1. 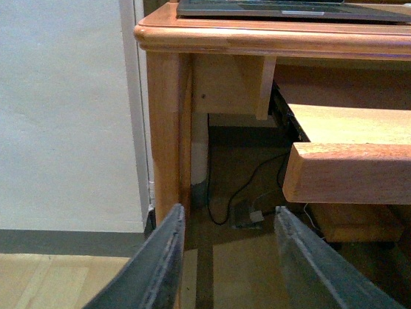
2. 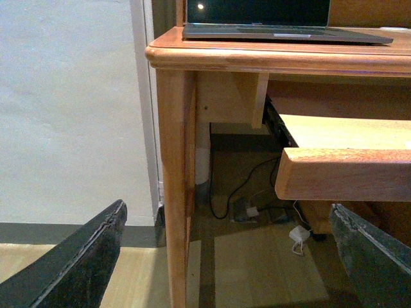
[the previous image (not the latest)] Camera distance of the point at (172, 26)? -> 30.0 centimeters
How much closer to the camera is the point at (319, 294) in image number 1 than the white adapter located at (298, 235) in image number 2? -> 89.1 centimeters
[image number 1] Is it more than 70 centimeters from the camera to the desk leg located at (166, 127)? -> no
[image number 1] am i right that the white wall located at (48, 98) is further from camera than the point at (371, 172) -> yes
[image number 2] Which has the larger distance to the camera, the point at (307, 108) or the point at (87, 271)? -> the point at (307, 108)
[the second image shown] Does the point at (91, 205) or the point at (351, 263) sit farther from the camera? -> the point at (91, 205)
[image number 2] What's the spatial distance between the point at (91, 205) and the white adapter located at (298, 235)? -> 74.4 centimeters
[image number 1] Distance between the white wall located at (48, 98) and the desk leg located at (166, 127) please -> 42.3 centimeters
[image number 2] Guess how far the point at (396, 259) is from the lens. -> 7.0 centimeters
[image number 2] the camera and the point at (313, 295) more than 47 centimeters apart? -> yes
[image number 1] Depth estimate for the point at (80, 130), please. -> 69.9 centimeters
